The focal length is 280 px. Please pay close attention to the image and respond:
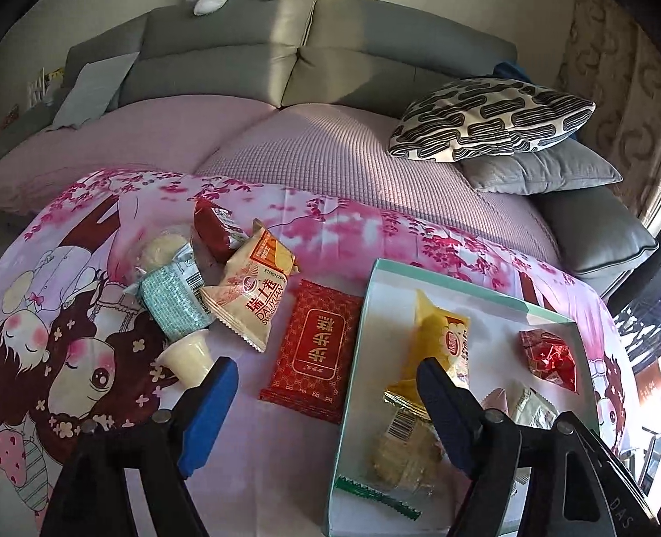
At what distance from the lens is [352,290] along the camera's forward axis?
258mm

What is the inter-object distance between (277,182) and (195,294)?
0.828 ft

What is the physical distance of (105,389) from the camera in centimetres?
14.8

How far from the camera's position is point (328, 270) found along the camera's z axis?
27.0 centimetres

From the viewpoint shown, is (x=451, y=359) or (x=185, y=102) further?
(x=185, y=102)

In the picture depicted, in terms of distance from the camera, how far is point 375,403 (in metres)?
0.18

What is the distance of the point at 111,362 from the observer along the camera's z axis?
0.538ft

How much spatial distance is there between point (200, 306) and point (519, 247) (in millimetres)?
485

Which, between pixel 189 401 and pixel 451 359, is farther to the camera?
pixel 451 359

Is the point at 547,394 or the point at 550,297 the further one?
the point at 550,297

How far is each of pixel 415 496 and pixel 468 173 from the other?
51.8 centimetres

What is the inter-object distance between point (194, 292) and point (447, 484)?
9.54 inches

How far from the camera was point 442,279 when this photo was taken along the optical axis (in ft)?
0.83

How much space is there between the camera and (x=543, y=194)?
18.50 inches

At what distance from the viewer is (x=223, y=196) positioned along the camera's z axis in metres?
0.33

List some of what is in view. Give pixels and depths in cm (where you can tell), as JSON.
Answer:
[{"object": "patterned cushion", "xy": [491, 118], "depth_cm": 36.6}, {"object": "jelly cup", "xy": [188, 356], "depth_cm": 15.9}, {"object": "teal pack", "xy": [170, 299], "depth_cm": 17.9}, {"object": "cream Swiss-roll pack", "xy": [255, 290], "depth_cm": 19.7}, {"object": "grey sofa", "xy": [237, 58]}, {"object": "clear biscuit pack", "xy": [405, 454]}]

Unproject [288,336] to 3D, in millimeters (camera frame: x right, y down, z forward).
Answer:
(-32, 52, 204)

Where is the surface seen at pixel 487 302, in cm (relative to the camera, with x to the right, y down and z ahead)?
(16.8, 3.3, 25.6)
